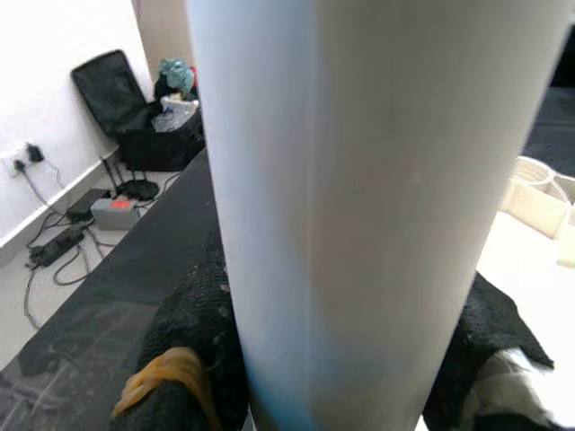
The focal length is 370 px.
<question>Find the depth of the leg seen at (x=359, y=207). (in centimeters) Answer in a sentence.</question>
<answer>The leg seen at (x=359, y=207) sits about 5 cm away.</answer>
<question>Does the point at (x=92, y=348) appear closer to the camera than the point at (x=255, y=19) in this picture?</question>
<answer>Nope.</answer>
<question>What's the range from the camera to the point at (x=437, y=254)? (in centimeters) Tell me briefly.</question>
<answer>Close to 5 cm.</answer>
<question>Is the point at (x=263, y=178) nearer than 3 cm to the camera or not?</question>
<answer>Nope.</answer>
<question>For this image, is the point at (x=282, y=303) less than 9.1 cm away from the camera?</question>
<answer>Yep.</answer>
